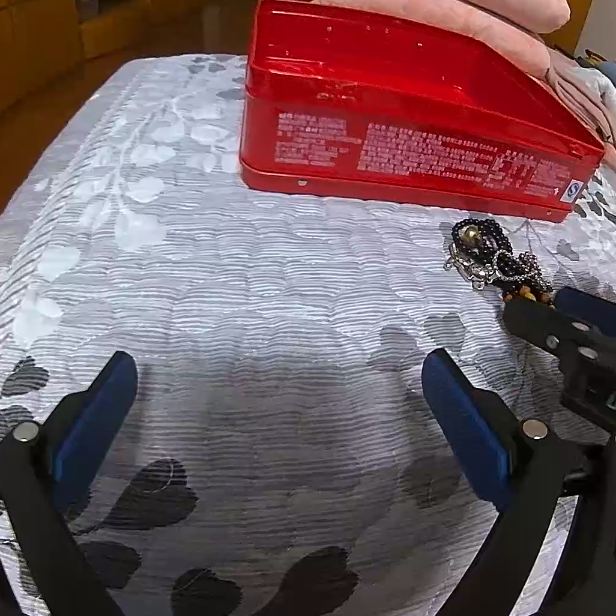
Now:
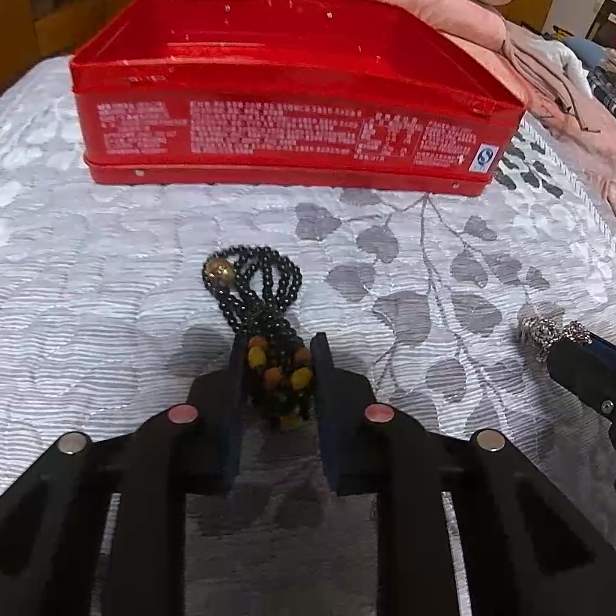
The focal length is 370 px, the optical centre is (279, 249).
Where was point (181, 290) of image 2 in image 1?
[365, 294]
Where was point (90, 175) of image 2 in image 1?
[241, 179]
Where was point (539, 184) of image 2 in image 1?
[601, 212]
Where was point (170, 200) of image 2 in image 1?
[332, 211]
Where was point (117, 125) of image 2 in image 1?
[293, 135]
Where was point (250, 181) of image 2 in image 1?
[396, 199]
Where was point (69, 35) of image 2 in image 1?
[114, 40]
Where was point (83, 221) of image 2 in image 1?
[250, 225]
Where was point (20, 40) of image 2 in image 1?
[65, 42]
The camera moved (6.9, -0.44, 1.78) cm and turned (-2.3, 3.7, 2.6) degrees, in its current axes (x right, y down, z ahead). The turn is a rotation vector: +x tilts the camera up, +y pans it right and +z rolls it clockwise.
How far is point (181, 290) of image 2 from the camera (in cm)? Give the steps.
In image 1: (365, 294)
Lens distortion: small
Corrected for the turn = (365, 294) rotated by (2.3, -3.7, -2.6) degrees = (341, 275)
Shift in x = 341 - 181 = 160 px
Pixels from centre = 341 - 279 = 62 px
Depth = (focal length * move right - pixels from centre * move ahead) / shift = (370 * 6.9 - 62 * 1.78) / 160 = (2553 - 110.36) / 160 = 2442.64 / 160 = 15.3 cm
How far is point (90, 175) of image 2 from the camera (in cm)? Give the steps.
In image 1: (241, 179)
Lens distortion: too large to triangulate
Depth by eye: about 18.4 cm
